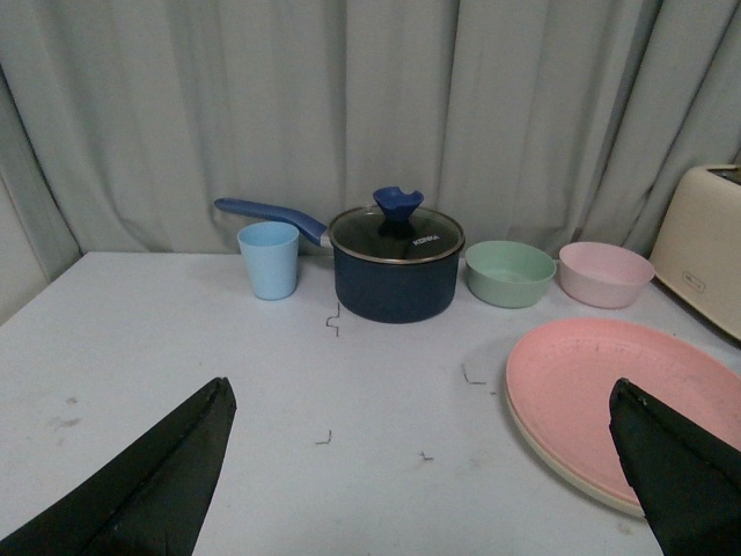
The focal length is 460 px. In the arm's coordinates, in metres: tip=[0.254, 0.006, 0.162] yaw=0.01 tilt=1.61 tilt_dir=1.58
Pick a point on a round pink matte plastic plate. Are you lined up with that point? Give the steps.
Round pink matte plastic plate: pixel (564, 367)
Spot straight below the gripper: below the picture
Gap right in the picture ≈ 0.204 m
Gap up in the picture ≈ 0.305 m
Picture right, in the arm's axes = (cos(yaw), sin(yaw)) = (cos(0.01), sin(0.01)) = (1.000, 0.010)
Picture up, in the arm's axes = (-sin(yaw), cos(yaw)) = (-0.010, 1.000)
Move = gap right × picture right + gap up × picture up = 0.204 × (1.000, 0.010) + 0.305 × (-0.010, 1.000) = (0.201, 0.307) m
Goal = tip + move = (0.254, 0.006) + (0.201, 0.307) = (0.455, 0.313) m
Distance to move = √(0.201² + 0.307²) = 0.367 m
Lined up (within 0.02 m)? 0.367 ≥ 0.02, so no
